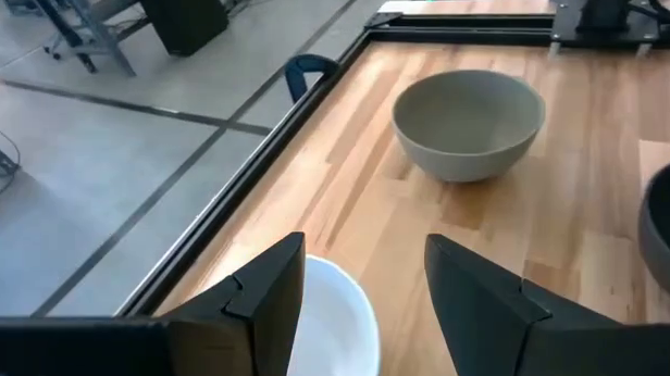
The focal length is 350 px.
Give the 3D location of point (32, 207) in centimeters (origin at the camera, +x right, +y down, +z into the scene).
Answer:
(-174.5, 11.0, 203.0)

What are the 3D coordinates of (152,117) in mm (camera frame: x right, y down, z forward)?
(-1264, -487, 2451)

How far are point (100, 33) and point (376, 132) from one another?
3.223 metres

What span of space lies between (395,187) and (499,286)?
0.341 metres

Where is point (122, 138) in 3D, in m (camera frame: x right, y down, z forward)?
(-1.416, -0.329, 2.349)

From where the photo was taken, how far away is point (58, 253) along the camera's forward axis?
172.4cm

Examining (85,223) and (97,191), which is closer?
(85,223)

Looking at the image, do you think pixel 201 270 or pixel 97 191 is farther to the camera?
pixel 97 191

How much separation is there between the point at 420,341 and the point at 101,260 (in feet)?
5.865

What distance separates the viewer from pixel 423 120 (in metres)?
0.418

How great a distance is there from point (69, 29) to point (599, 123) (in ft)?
12.754

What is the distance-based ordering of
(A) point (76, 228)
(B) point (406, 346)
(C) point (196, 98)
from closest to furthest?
(B) point (406, 346) < (A) point (76, 228) < (C) point (196, 98)

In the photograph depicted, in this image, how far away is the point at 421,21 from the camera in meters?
0.667

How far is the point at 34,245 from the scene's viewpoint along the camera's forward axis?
1802 mm

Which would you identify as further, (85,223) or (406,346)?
(85,223)

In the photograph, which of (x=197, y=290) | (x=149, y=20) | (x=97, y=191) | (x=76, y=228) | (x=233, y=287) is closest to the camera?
(x=233, y=287)

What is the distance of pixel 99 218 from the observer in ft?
6.017

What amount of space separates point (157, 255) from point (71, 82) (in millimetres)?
2551

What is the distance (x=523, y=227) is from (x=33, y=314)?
1.950 meters

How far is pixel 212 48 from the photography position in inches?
121.39

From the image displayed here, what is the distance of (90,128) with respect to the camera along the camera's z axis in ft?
8.284

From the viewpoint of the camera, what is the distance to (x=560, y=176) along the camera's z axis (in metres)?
0.371

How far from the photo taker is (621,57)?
48.9cm
